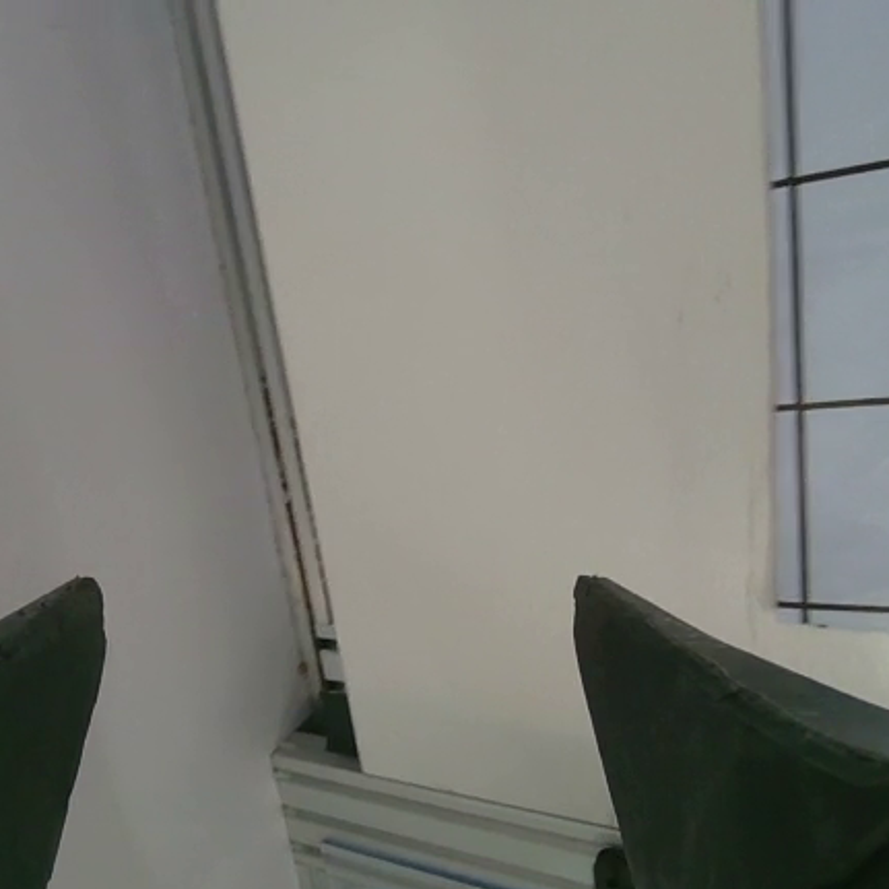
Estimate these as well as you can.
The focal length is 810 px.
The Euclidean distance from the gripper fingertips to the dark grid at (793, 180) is 25 cm.
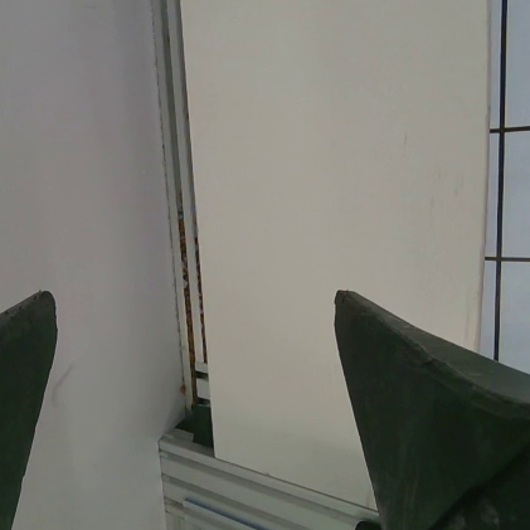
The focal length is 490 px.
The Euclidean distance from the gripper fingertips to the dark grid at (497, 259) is 26 cm.
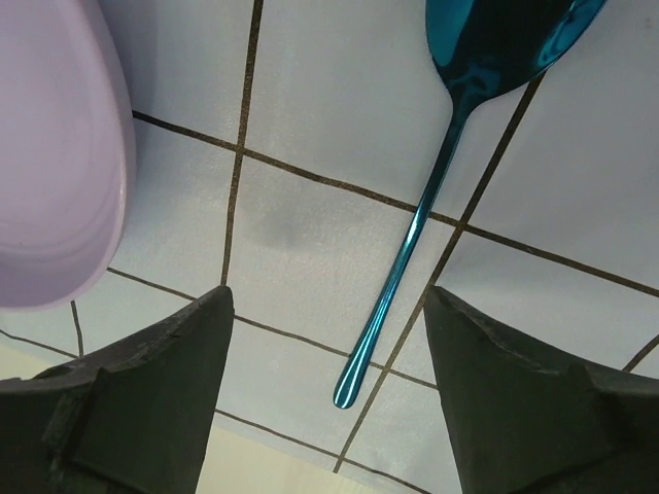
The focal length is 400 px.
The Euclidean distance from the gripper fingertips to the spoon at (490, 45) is 9 cm.
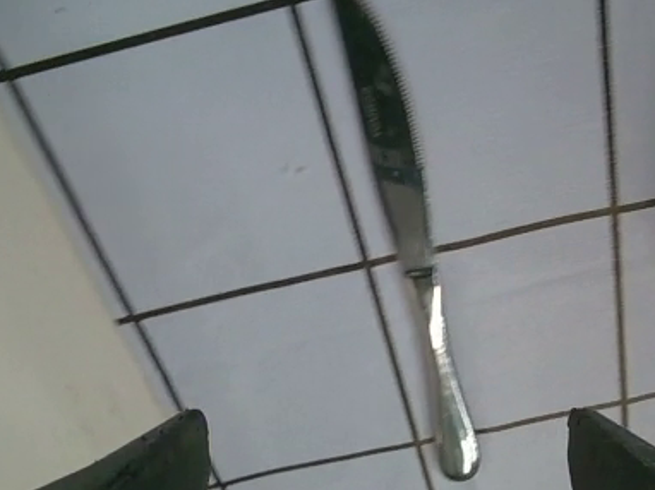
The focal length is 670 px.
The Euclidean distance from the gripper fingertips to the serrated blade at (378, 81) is 10 cm.
